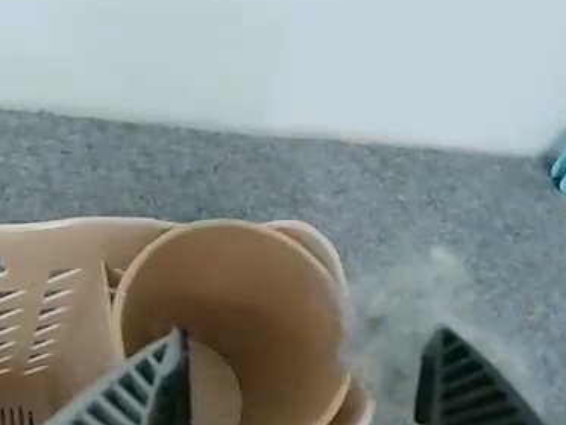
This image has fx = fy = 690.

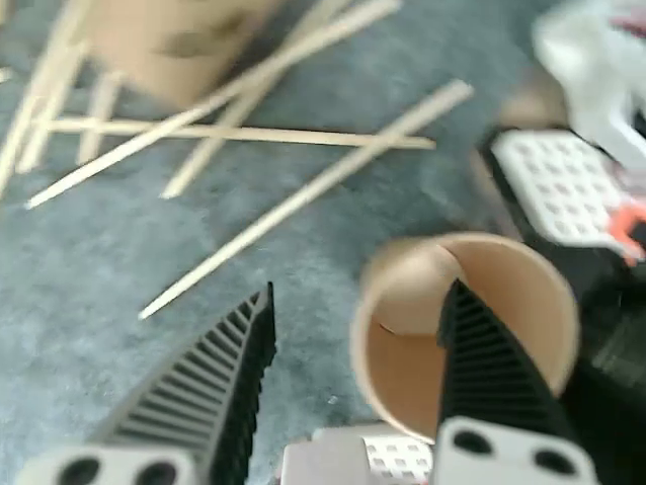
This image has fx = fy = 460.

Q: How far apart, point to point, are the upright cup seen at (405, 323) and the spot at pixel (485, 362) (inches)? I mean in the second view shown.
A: 5.1 in
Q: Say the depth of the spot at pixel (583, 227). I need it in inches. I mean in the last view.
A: Estimated at 8.0 in.
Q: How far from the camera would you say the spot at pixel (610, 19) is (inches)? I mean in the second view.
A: Looks like 7.0 in.
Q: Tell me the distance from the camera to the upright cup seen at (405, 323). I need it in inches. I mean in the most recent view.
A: It's roughly 8.9 in from the lens.
